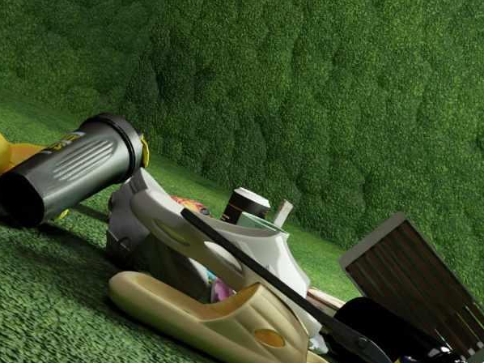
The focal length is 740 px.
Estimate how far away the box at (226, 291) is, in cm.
96.4
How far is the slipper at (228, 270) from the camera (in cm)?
84.7
